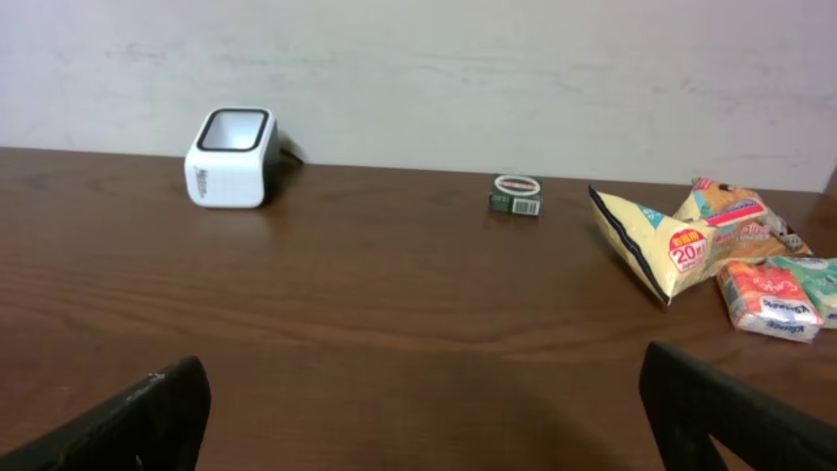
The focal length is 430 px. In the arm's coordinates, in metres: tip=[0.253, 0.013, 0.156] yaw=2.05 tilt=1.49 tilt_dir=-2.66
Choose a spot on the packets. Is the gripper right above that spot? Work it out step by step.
Packets: at (772, 298)
Where the gripper would land: below the image
Offset right in the image ≈ 0.311 m
Offset up in the image ≈ 0.228 m
Image right, in the arm's axes = (cos(yaw), sin(yaw)) = (cos(2.05), sin(2.05)) = (-0.461, 0.887)
Image up, in the arm's axes = (-sin(yaw), cos(yaw)) = (-0.887, -0.461)
Move = offset right × image right + offset up × image up = 0.311 × (-0.461, 0.887) + 0.228 × (-0.887, -0.461) = (-0.346, 0.171) m
Goal = tip + move = (0.253, 0.013) + (-0.346, 0.171) = (-0.093, 0.184) m
Length of the move = √((-0.346)² + 0.171²) = 0.386 m
Lined up (within 0.02 m)? 0.386 ≥ 0.02, so no
